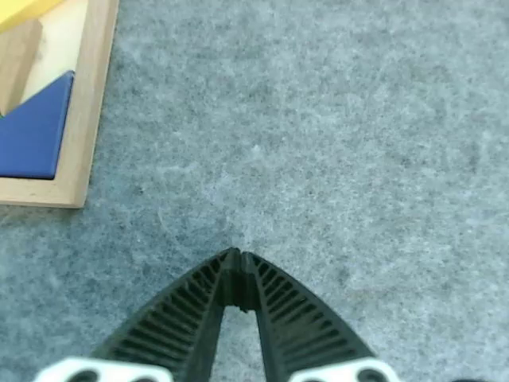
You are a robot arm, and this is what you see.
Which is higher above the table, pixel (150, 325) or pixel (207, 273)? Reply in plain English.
The one that's higher is pixel (150, 325).
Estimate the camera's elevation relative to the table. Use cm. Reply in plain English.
The camera is 14.6 cm above the table.
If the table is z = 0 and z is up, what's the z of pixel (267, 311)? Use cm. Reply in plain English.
Relative to the table, the height of pixel (267, 311) is 4.6 cm.
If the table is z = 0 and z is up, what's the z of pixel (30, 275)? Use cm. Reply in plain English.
Measured up from the table, pixel (30, 275) is at 0.0 cm.
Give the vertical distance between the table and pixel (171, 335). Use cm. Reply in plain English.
Relative to the table, the height of pixel (171, 335) is 5.4 cm.
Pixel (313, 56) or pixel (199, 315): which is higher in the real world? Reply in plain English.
Of pixel (313, 56) and pixel (199, 315), pixel (199, 315) is higher.
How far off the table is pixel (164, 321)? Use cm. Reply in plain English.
Measured up from the table, pixel (164, 321) is at 5.0 cm.
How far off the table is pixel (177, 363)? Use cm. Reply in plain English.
Measured up from the table, pixel (177, 363) is at 6.0 cm.
